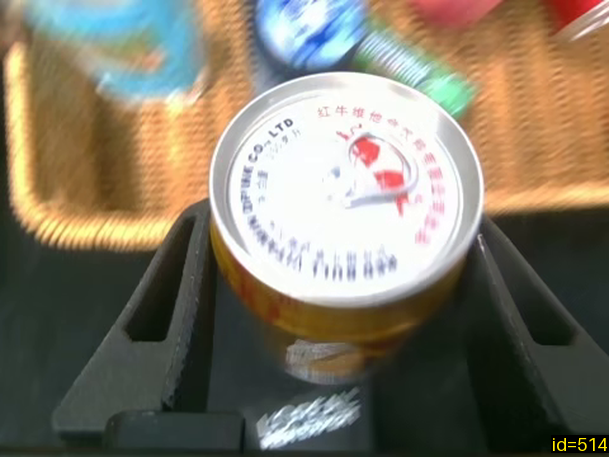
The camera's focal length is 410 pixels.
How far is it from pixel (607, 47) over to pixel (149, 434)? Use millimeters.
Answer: Around 337 mm
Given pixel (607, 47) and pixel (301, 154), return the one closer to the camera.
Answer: Pixel (301, 154)
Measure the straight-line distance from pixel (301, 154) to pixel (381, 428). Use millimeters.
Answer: Around 206 mm
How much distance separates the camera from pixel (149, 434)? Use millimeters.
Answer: Around 65 mm
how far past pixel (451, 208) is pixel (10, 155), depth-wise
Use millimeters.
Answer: Around 150 mm
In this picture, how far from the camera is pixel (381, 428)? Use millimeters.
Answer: Around 247 mm
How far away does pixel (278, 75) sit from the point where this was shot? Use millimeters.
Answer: Around 172 mm
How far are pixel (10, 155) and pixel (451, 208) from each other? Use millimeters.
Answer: Around 266 mm
